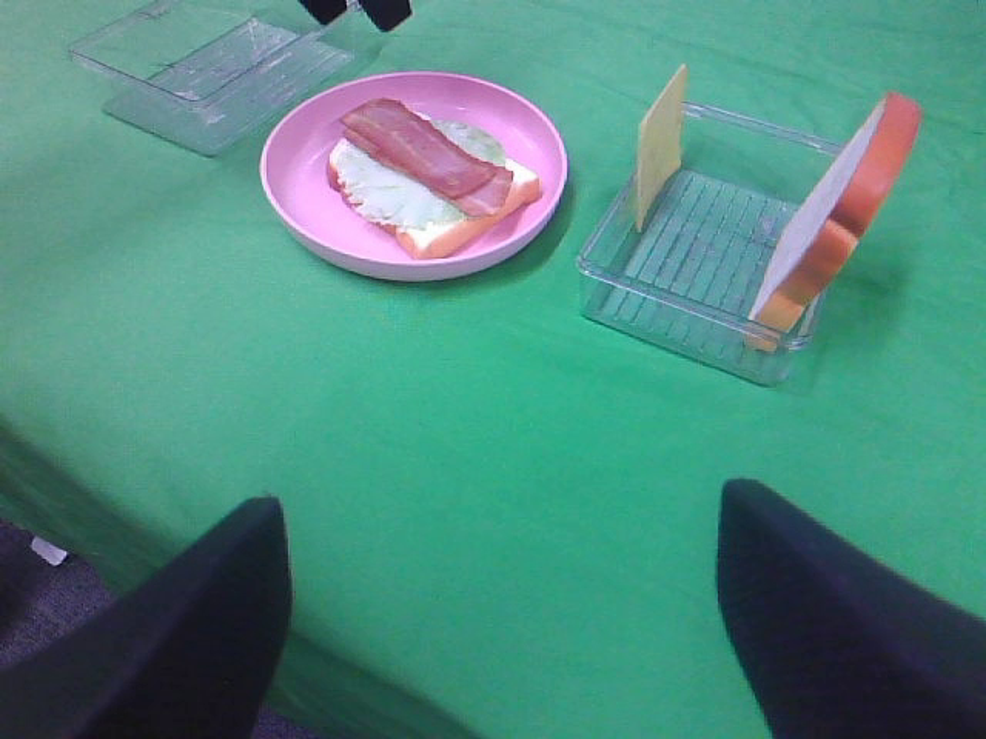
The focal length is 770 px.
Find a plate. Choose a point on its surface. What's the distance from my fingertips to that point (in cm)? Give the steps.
Where the fingertips would meet: at (494, 540), depth ≈ 12.0 cm
Plate: at (313, 211), depth ≈ 51.6 cm
Forward = object depth - fingertip depth = 51.6 - 12.0 = 39.6 cm
Right of the fingertips ≈ -12.0 cm
Down from the fingertips ≈ -11.8 cm
Distance = √(forward² + right² + down²) = √(39.6² + (-12.0)² + (-11.8)²) = 43.0 cm
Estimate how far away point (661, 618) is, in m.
0.351
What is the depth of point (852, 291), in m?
0.493
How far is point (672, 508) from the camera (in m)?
0.387
